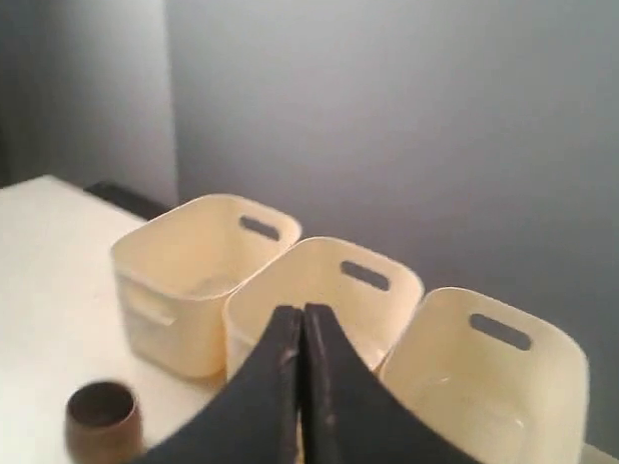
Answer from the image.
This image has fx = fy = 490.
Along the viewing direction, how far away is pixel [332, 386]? 82 mm
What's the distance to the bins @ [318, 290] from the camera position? 711 mm
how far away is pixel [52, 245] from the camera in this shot 832 mm
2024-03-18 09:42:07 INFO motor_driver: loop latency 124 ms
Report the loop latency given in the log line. 124 ms
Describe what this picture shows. Three cream-coloured bins with handle slots stand in a row on a pale surface near a small brown cup-like object, with dark gripper fingers in the foreground and a plain grey background.
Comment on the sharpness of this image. The image is soft and somewhat blurry.
